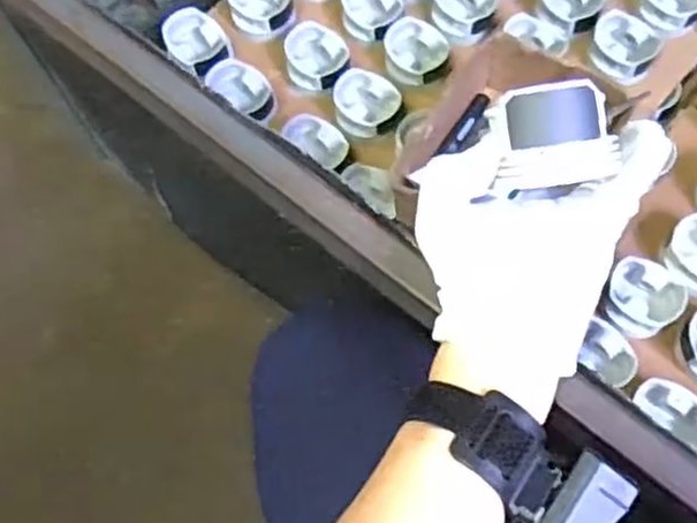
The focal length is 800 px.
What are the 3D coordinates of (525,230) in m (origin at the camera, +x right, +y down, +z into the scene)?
(0.095, -0.016, 0.421)

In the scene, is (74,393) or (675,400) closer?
(675,400)

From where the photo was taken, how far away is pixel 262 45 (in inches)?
37.53

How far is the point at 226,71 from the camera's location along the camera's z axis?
0.902 metres

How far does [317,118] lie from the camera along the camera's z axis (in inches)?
34.98

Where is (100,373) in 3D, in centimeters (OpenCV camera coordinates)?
(-34.6, 15.6, 114.5)

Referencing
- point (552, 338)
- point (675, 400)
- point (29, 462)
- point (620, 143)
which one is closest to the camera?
point (552, 338)

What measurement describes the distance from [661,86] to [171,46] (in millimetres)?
572

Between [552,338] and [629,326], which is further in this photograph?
[629,326]

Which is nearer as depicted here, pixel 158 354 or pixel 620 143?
pixel 620 143

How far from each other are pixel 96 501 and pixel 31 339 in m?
0.239

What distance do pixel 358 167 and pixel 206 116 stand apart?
0.409 metres

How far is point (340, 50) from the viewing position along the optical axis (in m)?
0.911

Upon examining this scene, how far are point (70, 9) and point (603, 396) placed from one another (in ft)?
1.298

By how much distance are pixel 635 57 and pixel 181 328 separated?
0.706 metres

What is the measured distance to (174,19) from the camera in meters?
0.923

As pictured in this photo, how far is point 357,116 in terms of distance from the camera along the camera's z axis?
88.3cm

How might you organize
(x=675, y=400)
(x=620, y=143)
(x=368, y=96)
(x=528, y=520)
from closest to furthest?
1. (x=528, y=520)
2. (x=620, y=143)
3. (x=675, y=400)
4. (x=368, y=96)

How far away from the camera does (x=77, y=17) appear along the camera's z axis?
0.503m

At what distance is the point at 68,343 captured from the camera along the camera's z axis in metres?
1.141

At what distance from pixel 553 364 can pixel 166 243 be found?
2.768ft

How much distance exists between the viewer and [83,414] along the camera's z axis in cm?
113.8

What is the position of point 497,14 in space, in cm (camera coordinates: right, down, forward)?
(18.1, -30.1, 94.8)
